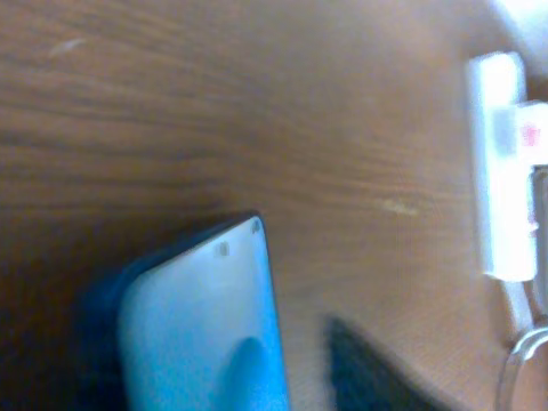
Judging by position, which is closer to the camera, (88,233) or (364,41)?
(88,233)

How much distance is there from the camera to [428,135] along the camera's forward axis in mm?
264

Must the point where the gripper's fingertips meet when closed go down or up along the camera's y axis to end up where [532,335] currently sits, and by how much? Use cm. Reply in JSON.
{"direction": "down", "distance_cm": 11.2}

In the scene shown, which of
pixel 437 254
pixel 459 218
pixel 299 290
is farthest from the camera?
pixel 459 218

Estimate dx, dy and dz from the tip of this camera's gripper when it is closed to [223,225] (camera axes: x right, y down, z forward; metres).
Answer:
(-0.010, -0.027, 0.025)

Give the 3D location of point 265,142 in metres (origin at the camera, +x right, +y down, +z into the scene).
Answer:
(-0.003, -0.024, 0.138)

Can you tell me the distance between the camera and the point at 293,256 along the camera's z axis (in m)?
0.146

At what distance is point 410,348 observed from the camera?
21.9 centimetres

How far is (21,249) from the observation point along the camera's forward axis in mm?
77

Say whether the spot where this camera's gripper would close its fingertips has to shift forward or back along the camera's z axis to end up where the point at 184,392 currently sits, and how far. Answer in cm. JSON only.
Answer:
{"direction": "back", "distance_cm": 2.6}

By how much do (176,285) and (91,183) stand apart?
0.038 meters

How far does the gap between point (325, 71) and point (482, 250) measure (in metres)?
0.260

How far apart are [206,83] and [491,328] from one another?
0.354 meters

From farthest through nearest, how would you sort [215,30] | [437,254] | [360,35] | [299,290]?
[437,254] > [360,35] > [299,290] > [215,30]

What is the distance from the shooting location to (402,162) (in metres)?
0.228

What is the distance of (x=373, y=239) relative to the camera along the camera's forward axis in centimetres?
19.5

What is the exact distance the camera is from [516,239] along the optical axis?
1.115ft

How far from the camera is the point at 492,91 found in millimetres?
346

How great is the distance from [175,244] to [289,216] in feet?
0.172

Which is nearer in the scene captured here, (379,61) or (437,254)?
(379,61)

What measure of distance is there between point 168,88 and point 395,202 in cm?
15.2

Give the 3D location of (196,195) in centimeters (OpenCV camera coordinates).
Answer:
(-2.4, -0.3, 11.3)

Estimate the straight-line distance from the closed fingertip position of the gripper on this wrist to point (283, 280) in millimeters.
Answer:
47

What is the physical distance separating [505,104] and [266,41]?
28.6cm

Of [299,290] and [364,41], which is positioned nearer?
[299,290]

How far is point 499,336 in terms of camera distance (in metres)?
0.368

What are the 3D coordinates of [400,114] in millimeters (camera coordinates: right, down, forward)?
(77, -56, 232)
